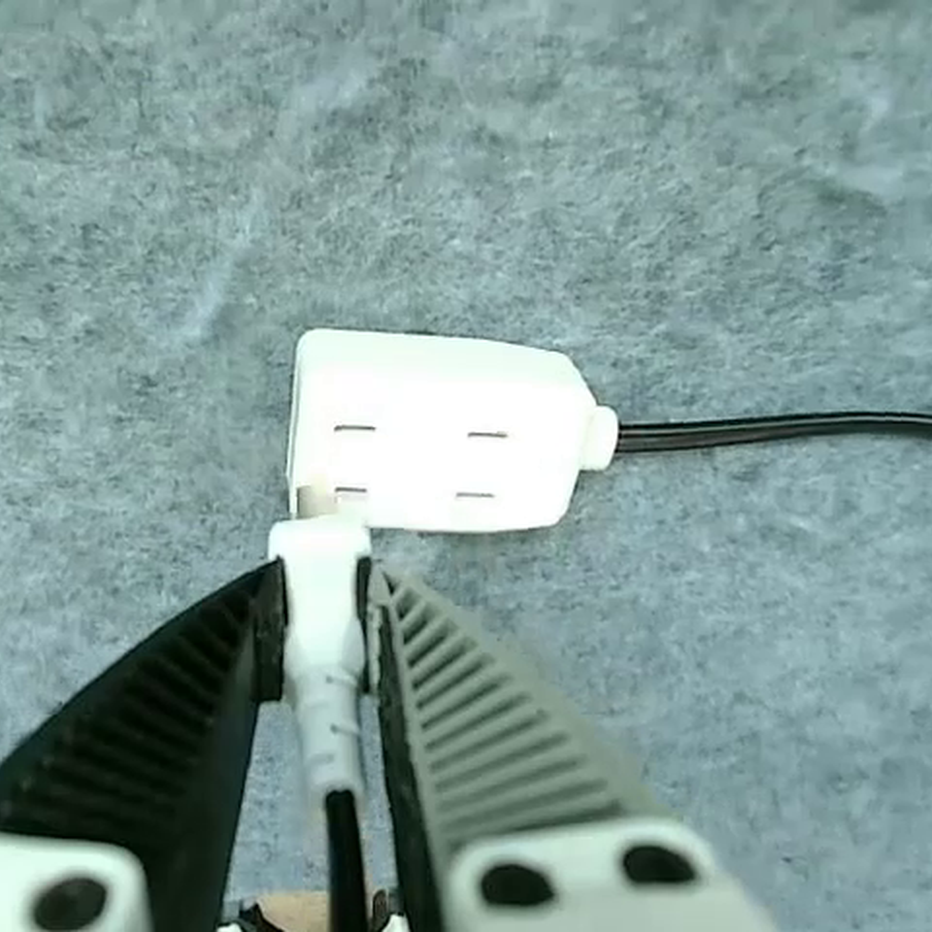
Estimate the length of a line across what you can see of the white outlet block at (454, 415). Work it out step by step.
Actual size ≈ 3.3 cm
Opposite edges: (446, 531), (460, 339)
Apparent size = sqrt((460 - 446)^2 + (531 - 339)^2) = 193 px
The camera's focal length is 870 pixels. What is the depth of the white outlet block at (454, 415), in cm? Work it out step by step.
Distance = focal length * actual size / apparent size = 870 * 3.3 / 193 = 14.9 cm
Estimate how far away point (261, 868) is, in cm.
24.1
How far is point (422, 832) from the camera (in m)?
0.085
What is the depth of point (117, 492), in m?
0.174
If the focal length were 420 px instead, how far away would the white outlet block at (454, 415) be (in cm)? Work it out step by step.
Distance = focal length * actual size / apparent size = 420 * 3.3 / 193 = 7.2 cm
